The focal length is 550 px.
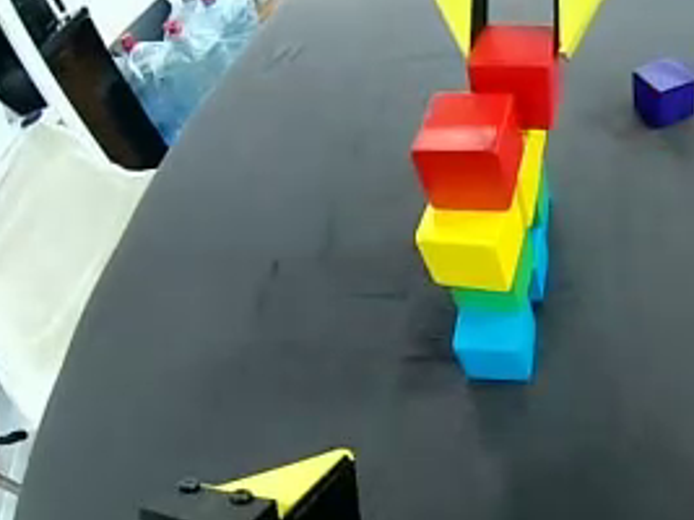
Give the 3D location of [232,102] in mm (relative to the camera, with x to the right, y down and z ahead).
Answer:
(-120, -149, 519)

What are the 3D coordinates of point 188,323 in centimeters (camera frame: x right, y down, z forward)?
(-10.7, 4.0, 35.2)

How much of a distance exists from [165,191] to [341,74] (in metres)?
0.186

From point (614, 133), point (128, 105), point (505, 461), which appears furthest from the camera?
point (128, 105)

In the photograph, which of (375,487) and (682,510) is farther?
(375,487)

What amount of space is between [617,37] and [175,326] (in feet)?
1.286

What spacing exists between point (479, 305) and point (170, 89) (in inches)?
75.18

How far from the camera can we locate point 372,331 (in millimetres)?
289

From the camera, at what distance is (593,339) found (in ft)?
0.768

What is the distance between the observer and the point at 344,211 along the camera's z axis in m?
0.355

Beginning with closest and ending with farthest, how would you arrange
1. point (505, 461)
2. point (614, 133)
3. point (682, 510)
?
point (682, 510) → point (505, 461) → point (614, 133)

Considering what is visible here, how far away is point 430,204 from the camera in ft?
0.641

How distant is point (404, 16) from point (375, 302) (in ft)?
1.102

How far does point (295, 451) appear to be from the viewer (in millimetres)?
265

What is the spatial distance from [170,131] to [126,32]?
0.641 meters

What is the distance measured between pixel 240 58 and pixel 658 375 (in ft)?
1.757

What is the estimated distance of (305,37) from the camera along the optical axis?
55.5 cm

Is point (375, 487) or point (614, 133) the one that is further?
point (614, 133)

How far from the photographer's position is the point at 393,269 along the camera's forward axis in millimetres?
309

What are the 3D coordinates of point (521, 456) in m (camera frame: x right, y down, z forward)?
(0.071, 0.085, 0.217)

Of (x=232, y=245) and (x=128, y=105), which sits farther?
(x=128, y=105)

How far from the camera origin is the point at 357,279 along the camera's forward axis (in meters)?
0.316

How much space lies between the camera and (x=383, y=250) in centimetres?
32.1
